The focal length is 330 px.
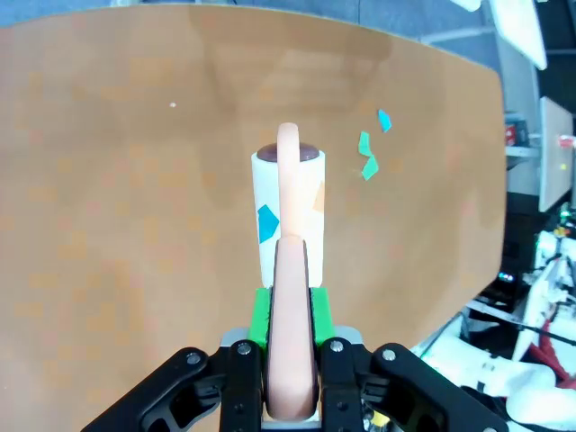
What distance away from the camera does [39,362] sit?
0.817 ft

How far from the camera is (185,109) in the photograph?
1.005 feet

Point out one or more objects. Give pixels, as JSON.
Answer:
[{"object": "white roller", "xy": [309, 243]}]

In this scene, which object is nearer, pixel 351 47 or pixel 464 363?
pixel 351 47

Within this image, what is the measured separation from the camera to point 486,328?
196.5 cm

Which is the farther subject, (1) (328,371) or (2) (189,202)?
(2) (189,202)

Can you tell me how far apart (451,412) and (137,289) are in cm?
31.0

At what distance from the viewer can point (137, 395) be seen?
7.6 cm

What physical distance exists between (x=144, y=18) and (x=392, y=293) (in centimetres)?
53.7

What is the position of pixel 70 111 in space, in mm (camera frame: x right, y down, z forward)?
(-202, -102, 244)

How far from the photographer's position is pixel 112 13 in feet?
0.797

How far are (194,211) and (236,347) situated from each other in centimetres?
24.9

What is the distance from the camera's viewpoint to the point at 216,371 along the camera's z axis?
0.093m

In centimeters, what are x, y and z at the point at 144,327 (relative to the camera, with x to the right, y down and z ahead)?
(-15.4, 11.4, 31.4)

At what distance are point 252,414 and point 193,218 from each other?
0.278 m

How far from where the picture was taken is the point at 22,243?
23.5cm

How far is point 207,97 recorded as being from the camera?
316 millimetres

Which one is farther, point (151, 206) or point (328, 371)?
point (151, 206)
